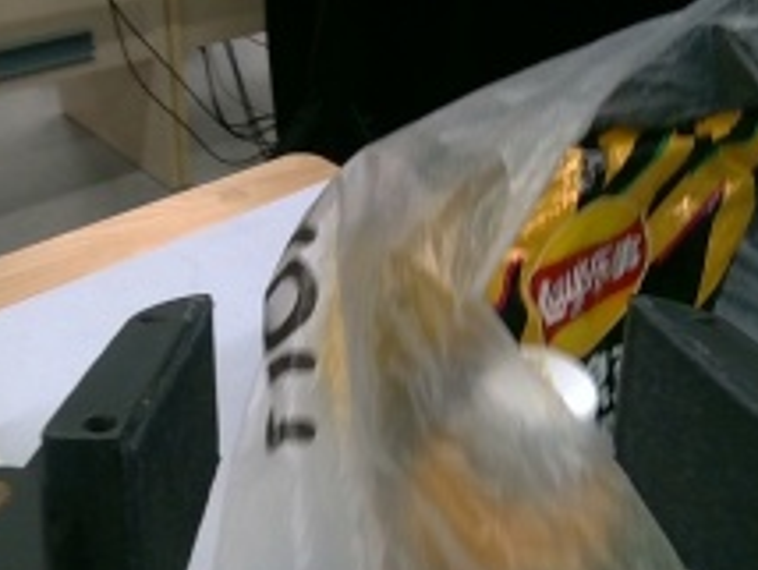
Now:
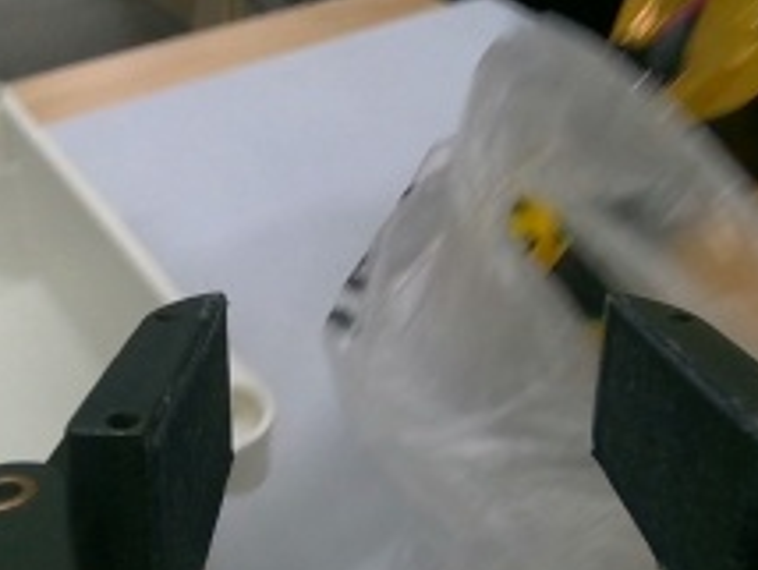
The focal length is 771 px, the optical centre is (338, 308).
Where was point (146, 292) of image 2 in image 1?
hidden
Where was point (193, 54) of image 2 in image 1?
[105, 239]
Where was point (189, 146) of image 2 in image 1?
[91, 335]
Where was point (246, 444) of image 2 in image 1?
out of view
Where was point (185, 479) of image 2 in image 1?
on the gripper
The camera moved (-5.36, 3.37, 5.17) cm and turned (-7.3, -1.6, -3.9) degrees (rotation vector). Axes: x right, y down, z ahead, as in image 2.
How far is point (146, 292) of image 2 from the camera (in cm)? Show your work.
In image 1: hidden, so can't triangulate
Depth by eye ≈ 22.3 cm
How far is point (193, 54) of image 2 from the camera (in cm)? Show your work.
In image 1: (105, 239)
Lens distortion: small
With the camera's turn undone = (105, 239) rotated by (7.3, 1.6, 3.9) degrees = (132, 124)
Disparity in y = 124 − 54 = 70 px
Pixels from centre = 124 − 308 = -184 px
Depth = (focal length × move down − pixels from centre × move ahead) ÷ disparity = (771 × 3.37 − (-184) × 5.17) ÷ 70 = (2598.27 − (-951.28)) ÷ 70 = 3549.55 ÷ 70 = 50.7 cm
